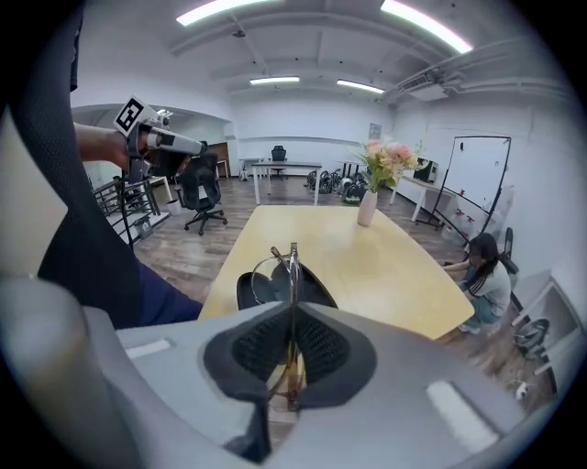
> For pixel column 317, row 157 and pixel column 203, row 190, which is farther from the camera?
Pixel column 317, row 157
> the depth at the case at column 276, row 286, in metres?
Approximately 0.25 m
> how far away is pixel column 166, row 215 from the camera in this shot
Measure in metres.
Approximately 2.16 m
